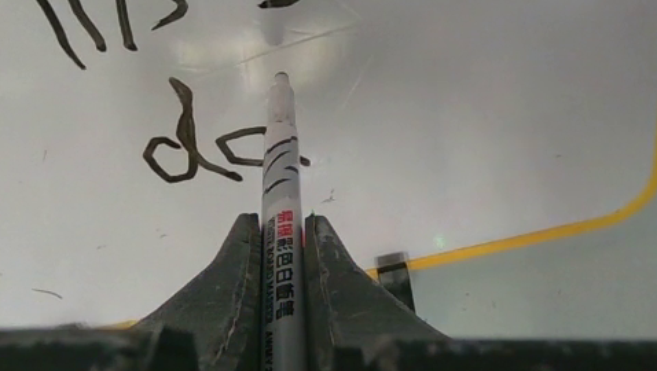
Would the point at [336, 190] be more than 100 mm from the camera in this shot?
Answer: yes
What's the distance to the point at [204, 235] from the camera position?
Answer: About 251 mm from the camera.
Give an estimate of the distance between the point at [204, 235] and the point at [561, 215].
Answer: roughly 155 mm
